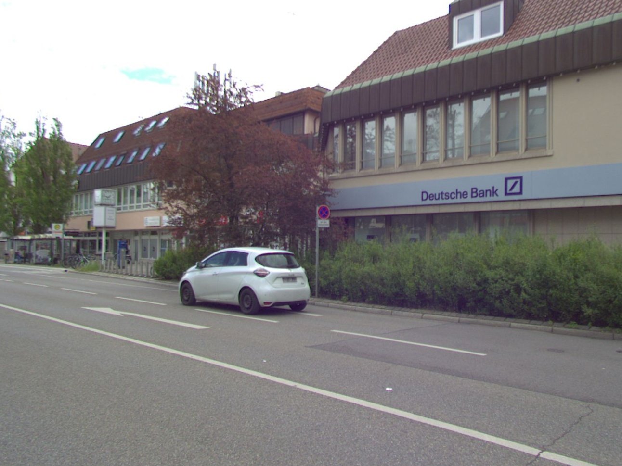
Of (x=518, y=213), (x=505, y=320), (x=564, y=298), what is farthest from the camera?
(x=518, y=213)

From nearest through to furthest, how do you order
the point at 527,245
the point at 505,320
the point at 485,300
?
the point at 505,320
the point at 485,300
the point at 527,245

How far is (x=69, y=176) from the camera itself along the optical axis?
4251 centimetres

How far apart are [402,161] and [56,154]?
3436 centimetres

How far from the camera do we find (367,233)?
2145 centimetres

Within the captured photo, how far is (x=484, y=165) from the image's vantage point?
16.4 meters

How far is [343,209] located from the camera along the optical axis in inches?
820

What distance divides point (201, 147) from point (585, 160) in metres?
13.7

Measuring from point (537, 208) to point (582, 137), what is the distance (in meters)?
2.49

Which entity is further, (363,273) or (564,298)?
(363,273)

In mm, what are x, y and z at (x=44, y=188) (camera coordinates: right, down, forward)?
(-21904, -3584, 41519)

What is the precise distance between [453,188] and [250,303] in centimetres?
954

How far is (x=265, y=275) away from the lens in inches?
418

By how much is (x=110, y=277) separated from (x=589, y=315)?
25587 millimetres

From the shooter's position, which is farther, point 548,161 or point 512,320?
point 548,161

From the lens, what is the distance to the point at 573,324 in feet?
29.8

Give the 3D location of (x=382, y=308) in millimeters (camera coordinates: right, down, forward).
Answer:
(1851, 1858, 12137)

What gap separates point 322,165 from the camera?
16797 millimetres

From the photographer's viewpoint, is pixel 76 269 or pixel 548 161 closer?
pixel 548 161

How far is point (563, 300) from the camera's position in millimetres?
8929

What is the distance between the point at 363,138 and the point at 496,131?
20.4 ft

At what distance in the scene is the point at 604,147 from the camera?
13739 millimetres

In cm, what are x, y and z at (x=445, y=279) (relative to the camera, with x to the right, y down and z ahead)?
(308, 102, 1074)
